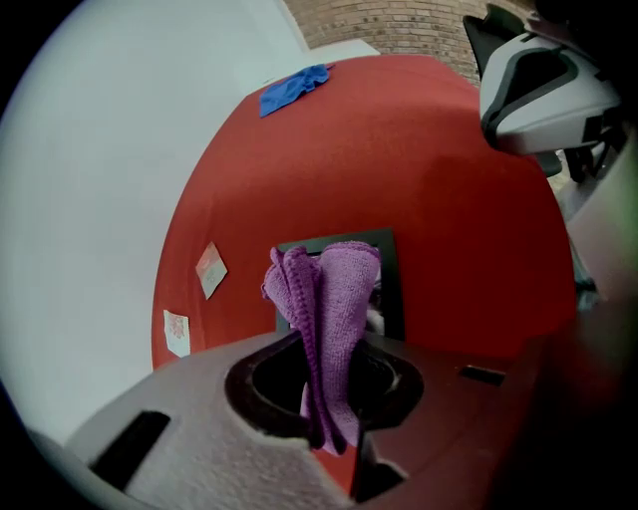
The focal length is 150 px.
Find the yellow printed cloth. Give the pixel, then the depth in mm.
No yellow printed cloth in view
